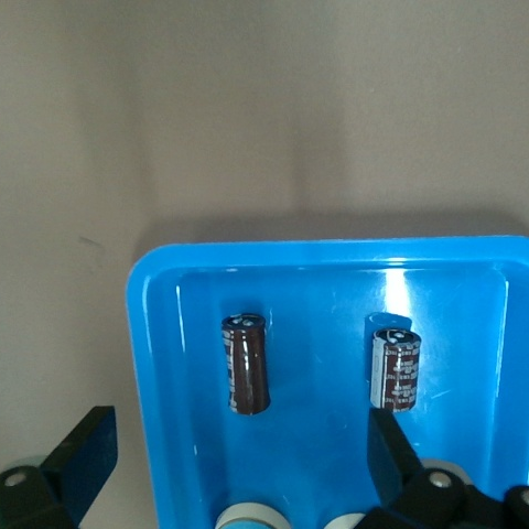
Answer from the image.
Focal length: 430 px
<question>Find the gripper displacement, left-right and up-down in the camera view, that aligns it with the blue tray at (x=487, y=300). Answer in a sentence.</question>
<answer>The lateral and vertical move bringing the gripper in line with the blue tray at (x=487, y=300) is 150 millimeters to the right and 33 millimeters up.</answer>
<question>Determine if the end effector, advanced 300 millimeters along its pointing direction, would still be short of the brown cylindrical capacitor at (x=241, y=330).</question>
<answer>No.</answer>
<question>What is the projected distance from the fingertips to the blue tray at (x=487, y=300) along the approach direction? Answer in a sentence.</question>
<answer>Along where the gripper points, the separation between its tips and the blue tray at (x=487, y=300) is 111 millimeters.</answer>
